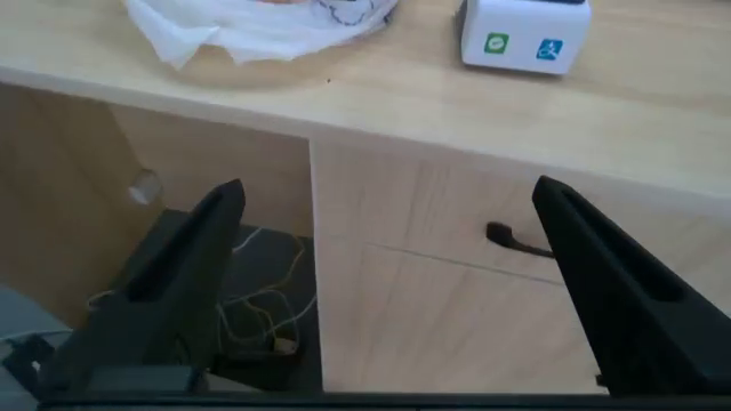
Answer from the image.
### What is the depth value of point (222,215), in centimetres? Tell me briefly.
The range from the camera to point (222,215) is 10.0 cm.

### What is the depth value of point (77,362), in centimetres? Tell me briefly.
The range from the camera to point (77,362) is 6.0 cm.

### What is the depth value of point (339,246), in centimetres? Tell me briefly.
The range from the camera to point (339,246) is 41.8 cm.

